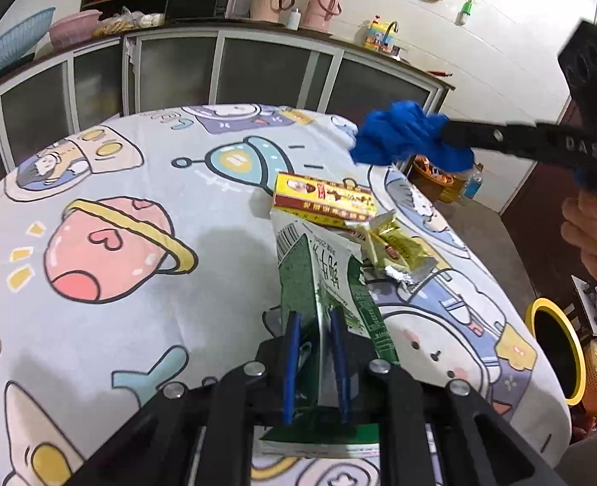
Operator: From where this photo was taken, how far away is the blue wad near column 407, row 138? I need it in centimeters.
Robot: Approximately 14.3 centimeters.
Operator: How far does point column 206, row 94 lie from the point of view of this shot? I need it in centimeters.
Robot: The depth is 117.9 centimeters.
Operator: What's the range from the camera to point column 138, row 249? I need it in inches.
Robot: Its depth is about 8.6 inches.
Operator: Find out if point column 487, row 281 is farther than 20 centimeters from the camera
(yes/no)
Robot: Yes
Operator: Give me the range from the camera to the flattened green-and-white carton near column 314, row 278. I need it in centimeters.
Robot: About 13.4 centimeters.
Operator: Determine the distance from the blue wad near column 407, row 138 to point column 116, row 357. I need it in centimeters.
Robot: Around 25.6 centimeters, point to point.
